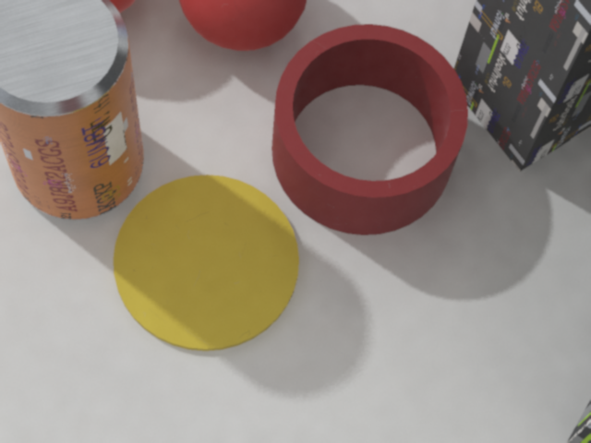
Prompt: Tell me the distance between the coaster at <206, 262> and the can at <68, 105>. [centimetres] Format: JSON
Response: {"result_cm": 13.1}

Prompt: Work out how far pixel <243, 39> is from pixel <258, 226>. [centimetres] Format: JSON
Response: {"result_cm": 9.4}

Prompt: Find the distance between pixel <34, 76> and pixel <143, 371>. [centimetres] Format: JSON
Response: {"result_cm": 15.8}

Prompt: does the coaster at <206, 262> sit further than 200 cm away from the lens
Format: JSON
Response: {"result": false}

